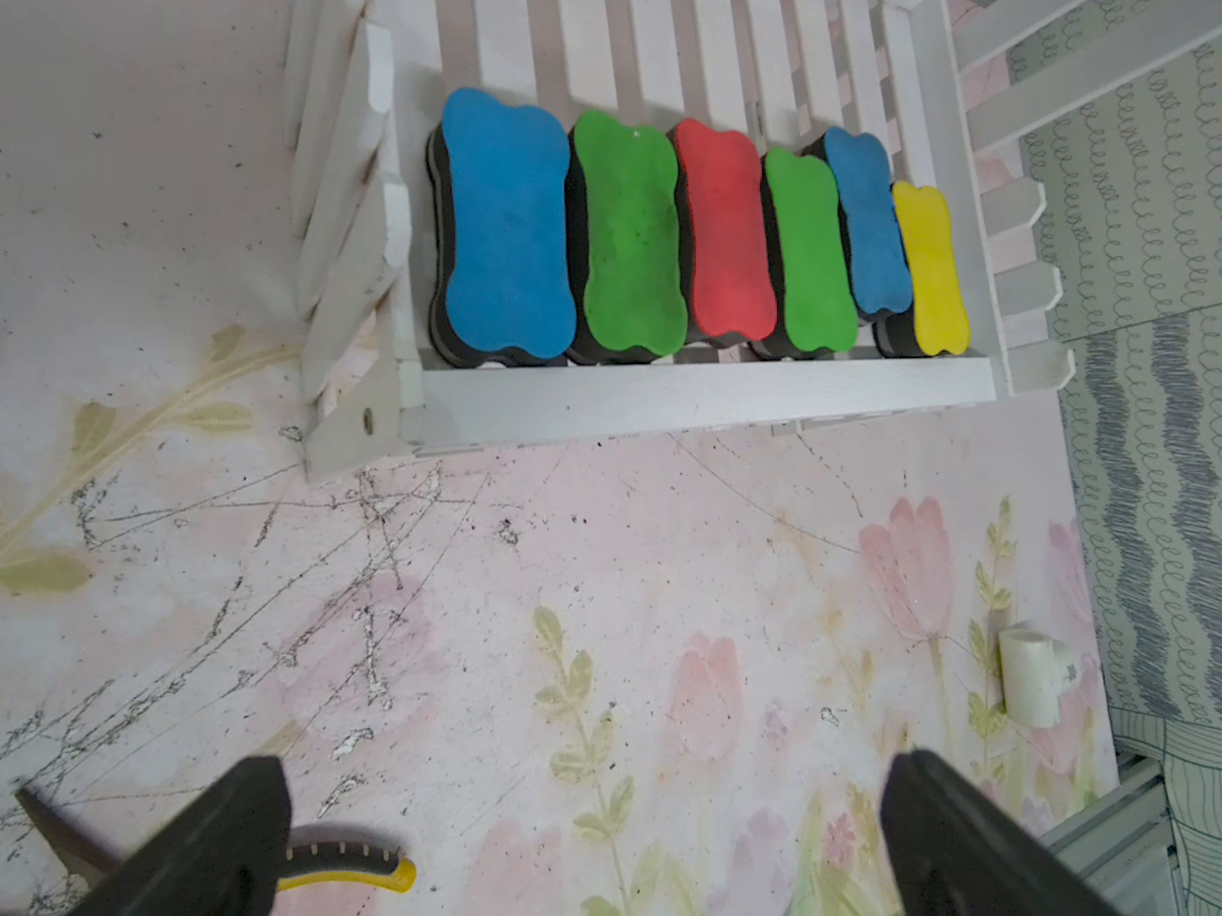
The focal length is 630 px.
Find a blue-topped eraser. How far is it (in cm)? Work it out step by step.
Pixel: (500, 315)
Endpoints: (500, 102), (503, 361)
Span in pixels = √((503 - 500)² + (361 - 102)²) = 259 px
Actual span ≈ 7.0 cm
Distance = focal length × actual span / span in pixels = 630 × 7.0 / 259 = 17.0 cm
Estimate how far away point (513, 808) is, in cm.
30.7
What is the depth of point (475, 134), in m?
0.175
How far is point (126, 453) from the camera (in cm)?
25.2
